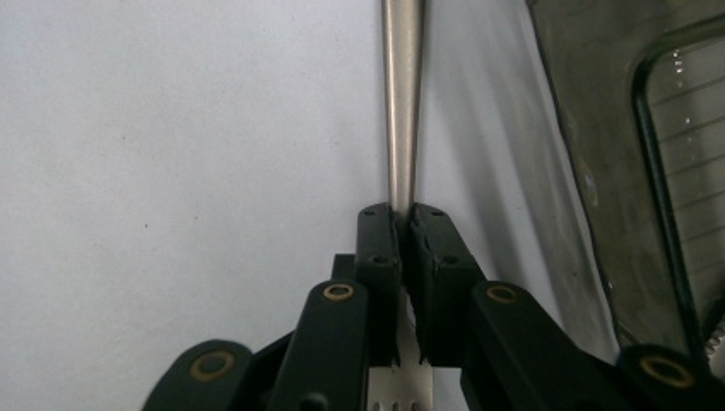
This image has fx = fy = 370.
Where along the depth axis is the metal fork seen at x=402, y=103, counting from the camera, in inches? 3.6 inches
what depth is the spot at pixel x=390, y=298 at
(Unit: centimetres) 7.3 centimetres
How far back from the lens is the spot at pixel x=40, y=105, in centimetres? 9.9 centimetres
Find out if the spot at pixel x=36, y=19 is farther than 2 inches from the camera yep
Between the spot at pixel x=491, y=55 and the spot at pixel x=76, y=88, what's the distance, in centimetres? 11.2 centimetres
